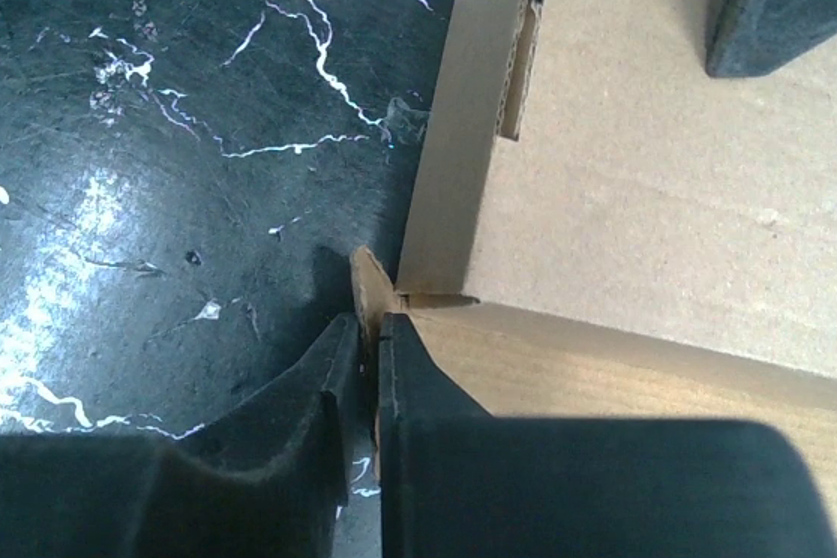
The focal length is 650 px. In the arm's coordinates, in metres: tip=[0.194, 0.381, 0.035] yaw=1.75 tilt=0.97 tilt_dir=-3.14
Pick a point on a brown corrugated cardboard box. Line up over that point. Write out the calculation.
Brown corrugated cardboard box: at (702, 245)
Where the gripper would land: (354, 325)
Offset right in the image: about 0.061 m
Offset up in the image: about 0.016 m
Image right, in the arm's axes = (cos(yaw), sin(yaw)) = (cos(1.75), sin(1.75)) = (-0.178, 0.984)
Image up, in the arm's axes = (-sin(yaw), cos(yaw)) = (-0.984, -0.178)
Move = offset right * image right + offset up * image up = 0.061 * (-0.178, 0.984) + 0.016 * (-0.984, -0.178) = (-0.027, 0.057) m
Target = tip + move = (0.194, 0.381) + (-0.027, 0.057) = (0.167, 0.438) m
Length of the move = sqrt((-0.027)^2 + 0.057^2) = 0.063 m
Lined up before moving (within 0.02 m)? 0.063 >= 0.02, so no
